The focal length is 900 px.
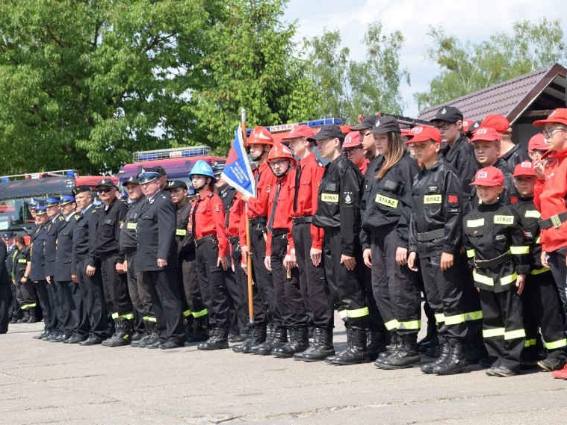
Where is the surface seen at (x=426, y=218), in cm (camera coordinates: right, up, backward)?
(129, -5, -818)

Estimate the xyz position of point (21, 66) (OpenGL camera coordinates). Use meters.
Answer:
(-9.12, 5.09, -31.16)

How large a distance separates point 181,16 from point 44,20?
4.87m

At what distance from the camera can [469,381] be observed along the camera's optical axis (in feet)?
24.9

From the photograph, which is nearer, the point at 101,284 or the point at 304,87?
the point at 101,284

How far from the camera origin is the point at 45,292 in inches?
616

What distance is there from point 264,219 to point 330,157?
4.95ft

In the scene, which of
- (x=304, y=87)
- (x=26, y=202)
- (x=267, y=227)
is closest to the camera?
(x=267, y=227)

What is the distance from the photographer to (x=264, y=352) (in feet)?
34.7

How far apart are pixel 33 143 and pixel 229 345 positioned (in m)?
21.5

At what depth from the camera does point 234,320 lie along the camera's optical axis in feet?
41.0

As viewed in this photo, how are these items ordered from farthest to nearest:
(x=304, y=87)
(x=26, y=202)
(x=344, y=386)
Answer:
(x=304, y=87) > (x=26, y=202) > (x=344, y=386)

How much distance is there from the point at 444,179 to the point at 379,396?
218 centimetres

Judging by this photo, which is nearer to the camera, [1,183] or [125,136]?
[1,183]

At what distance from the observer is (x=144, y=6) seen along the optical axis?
32177mm

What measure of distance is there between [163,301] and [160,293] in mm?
104

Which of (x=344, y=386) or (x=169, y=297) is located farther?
(x=169, y=297)

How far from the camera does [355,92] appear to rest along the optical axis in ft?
192

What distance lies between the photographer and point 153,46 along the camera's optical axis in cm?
3362

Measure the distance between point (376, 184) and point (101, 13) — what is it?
26.1 meters

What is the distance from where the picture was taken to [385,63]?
58891 millimetres

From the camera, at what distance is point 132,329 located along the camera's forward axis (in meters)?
13.0

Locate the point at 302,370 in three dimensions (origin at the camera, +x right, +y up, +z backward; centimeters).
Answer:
(19, -157, -893)
